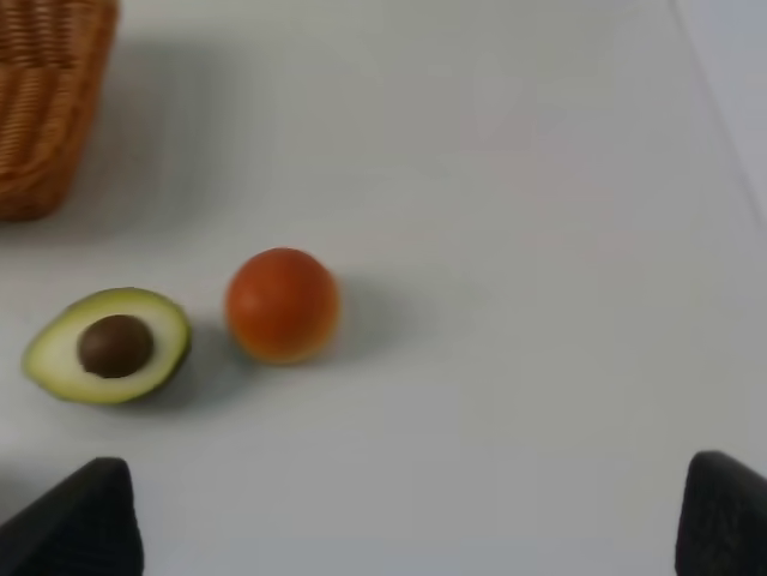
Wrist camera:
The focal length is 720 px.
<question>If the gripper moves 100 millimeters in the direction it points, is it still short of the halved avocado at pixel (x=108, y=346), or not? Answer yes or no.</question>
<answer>Yes</answer>
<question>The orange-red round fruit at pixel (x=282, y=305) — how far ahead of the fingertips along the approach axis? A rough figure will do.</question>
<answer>~26 centimeters</answer>
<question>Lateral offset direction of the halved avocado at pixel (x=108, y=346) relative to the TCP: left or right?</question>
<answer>Left</answer>
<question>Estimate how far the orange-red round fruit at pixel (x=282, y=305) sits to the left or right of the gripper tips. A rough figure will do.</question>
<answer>Left 6 centimeters</answer>
